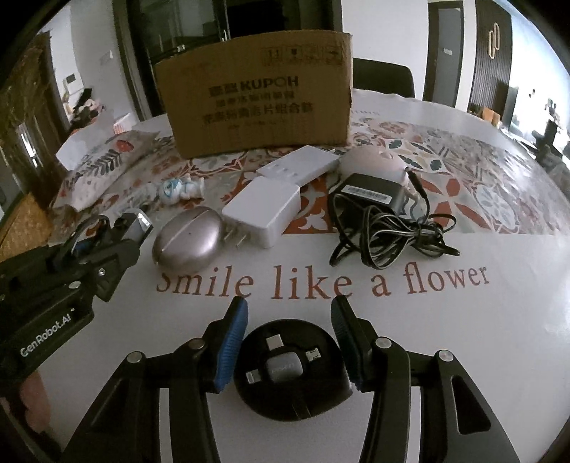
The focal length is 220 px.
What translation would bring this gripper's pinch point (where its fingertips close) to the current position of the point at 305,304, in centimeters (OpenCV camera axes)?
(1.0, 0.1, 0.6)

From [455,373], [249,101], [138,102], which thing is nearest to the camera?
[455,373]

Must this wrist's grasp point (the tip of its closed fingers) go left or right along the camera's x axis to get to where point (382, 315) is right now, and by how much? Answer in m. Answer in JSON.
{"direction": "right", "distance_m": 0.059}

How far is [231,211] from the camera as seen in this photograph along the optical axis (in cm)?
16.1

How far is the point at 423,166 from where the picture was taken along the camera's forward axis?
0.754 ft

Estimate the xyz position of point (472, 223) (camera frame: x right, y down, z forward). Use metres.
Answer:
(0.189, -0.022, 0.166)

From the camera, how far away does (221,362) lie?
2.72 inches

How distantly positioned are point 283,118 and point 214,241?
6.89 inches

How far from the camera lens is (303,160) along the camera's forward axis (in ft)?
0.691

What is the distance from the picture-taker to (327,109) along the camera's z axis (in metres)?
0.220

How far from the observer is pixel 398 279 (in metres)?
0.140

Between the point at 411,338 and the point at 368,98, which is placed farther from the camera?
the point at 368,98

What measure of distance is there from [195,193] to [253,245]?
0.304 ft

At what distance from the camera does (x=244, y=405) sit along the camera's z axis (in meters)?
0.098

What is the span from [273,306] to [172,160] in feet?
0.929

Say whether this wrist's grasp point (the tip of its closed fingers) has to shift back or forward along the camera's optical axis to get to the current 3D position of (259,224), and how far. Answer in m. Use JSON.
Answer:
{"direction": "forward", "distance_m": 0.020}

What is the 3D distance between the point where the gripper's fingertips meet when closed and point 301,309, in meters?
0.009

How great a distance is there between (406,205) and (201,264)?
0.184 meters

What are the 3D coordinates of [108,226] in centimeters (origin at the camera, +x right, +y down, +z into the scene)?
(-12.8, -1.3, 11.7)

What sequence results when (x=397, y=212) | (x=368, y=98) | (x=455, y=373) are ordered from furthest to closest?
(x=368, y=98) > (x=397, y=212) > (x=455, y=373)

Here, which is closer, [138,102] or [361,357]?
[361,357]

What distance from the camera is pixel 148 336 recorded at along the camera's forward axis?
125 mm

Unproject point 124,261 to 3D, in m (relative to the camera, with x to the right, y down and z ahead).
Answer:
(-0.107, 0.011, 0.113)

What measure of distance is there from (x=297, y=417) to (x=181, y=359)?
54mm

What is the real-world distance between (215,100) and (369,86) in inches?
28.02

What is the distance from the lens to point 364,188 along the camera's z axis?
156 mm

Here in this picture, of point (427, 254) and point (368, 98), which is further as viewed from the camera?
point (368, 98)
